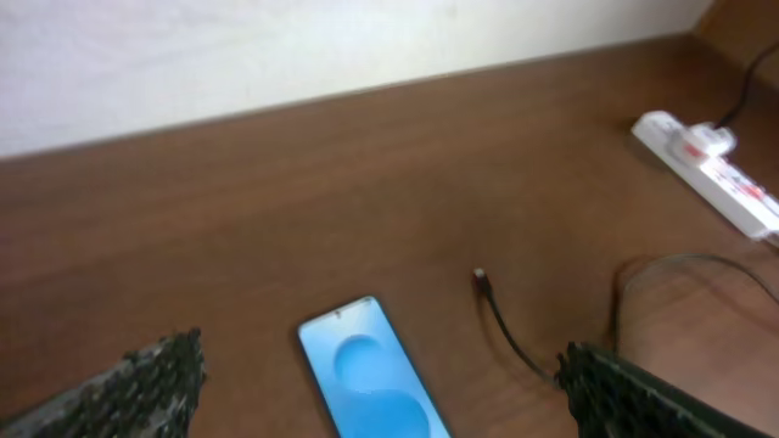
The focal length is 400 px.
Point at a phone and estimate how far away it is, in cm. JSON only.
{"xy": [377, 399], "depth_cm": 30.0}
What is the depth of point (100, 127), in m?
0.406
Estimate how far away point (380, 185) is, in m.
0.437
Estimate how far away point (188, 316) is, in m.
0.321
